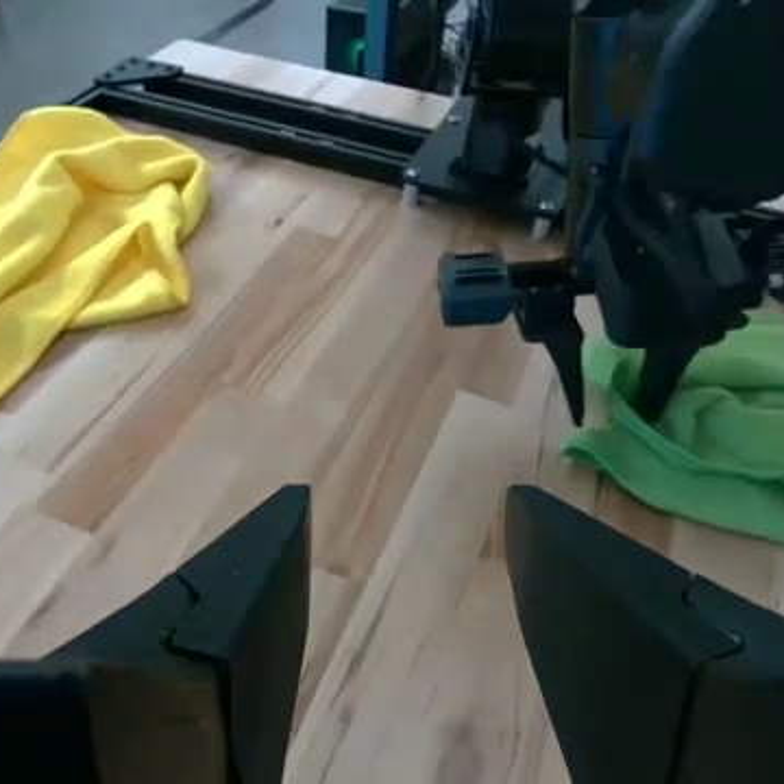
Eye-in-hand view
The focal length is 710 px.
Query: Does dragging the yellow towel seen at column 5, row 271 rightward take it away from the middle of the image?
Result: no
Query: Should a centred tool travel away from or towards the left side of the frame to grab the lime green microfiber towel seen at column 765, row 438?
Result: away from
